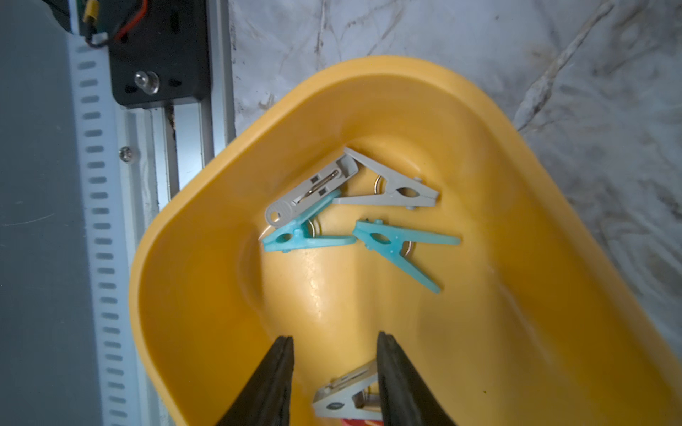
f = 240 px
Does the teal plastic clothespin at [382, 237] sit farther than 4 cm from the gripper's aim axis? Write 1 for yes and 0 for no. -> 0
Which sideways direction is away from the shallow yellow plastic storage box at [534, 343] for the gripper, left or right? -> Left
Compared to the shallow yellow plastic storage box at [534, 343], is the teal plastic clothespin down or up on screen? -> Up
